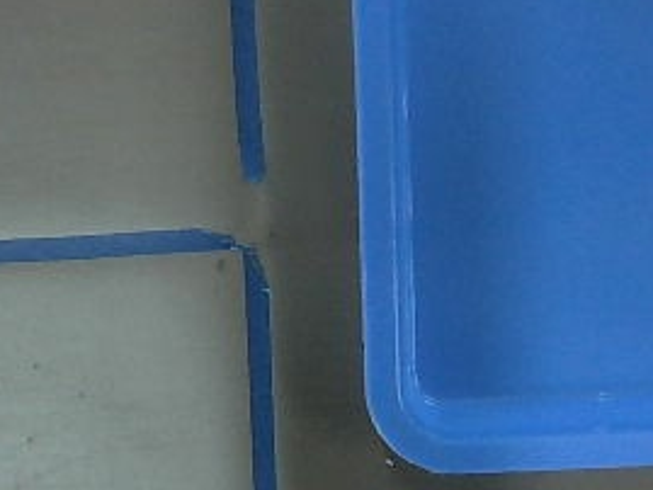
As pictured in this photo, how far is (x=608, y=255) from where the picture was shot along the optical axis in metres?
0.495

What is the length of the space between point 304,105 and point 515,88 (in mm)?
89

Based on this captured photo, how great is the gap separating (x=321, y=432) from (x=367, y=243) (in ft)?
0.310

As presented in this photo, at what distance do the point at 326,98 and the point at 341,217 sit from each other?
0.051 metres

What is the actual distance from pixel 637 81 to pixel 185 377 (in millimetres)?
229

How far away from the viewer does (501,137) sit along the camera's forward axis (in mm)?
487

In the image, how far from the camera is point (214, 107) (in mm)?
479

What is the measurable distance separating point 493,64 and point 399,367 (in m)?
0.134

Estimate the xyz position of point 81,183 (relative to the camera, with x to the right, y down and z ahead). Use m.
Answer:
(-0.105, -0.027, 0.478)

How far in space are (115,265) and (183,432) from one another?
80 mm

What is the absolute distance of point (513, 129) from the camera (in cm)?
48.7

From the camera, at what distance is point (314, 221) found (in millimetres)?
487

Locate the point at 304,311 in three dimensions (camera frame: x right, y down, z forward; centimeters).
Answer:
(-1.0, 2.9, 49.0)

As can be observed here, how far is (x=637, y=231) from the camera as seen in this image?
49.5 cm

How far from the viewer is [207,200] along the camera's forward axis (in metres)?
0.482

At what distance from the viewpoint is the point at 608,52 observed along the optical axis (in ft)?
1.599

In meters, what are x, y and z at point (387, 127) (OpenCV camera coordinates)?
(0.024, -0.047, 0.453)

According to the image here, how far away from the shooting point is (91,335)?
1.586ft
